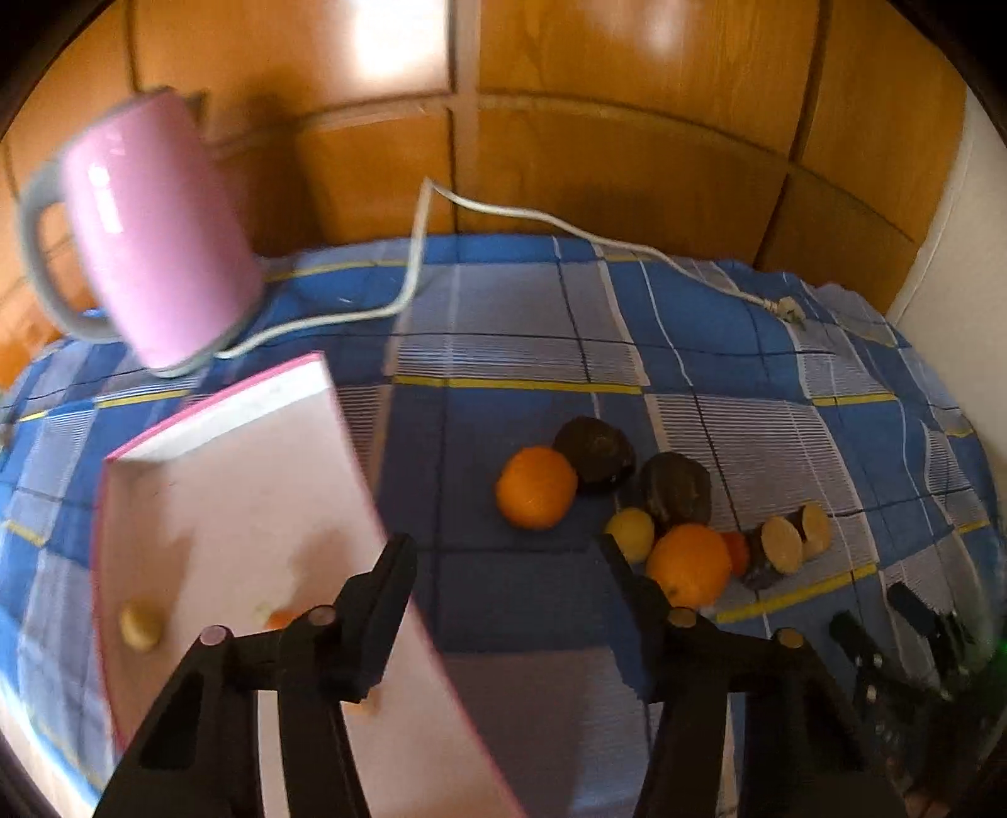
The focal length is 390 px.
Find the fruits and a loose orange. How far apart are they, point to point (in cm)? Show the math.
Fruits: at (655, 504), depth ≈ 17.3 cm
Loose orange: at (537, 486), depth ≈ 16.6 cm
Offset in the image plane ≈ 5.9 cm
Depth offset = 17.3 - 16.6 = 0.7 cm
Total distance = √(offset in the image plane² + depth offset²) = √(5.9² + 0.7²) = 5.9 cm
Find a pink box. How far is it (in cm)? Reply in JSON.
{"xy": [252, 504], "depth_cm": 17.9}
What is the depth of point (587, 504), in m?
0.196
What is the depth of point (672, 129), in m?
0.267
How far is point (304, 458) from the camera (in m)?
0.197
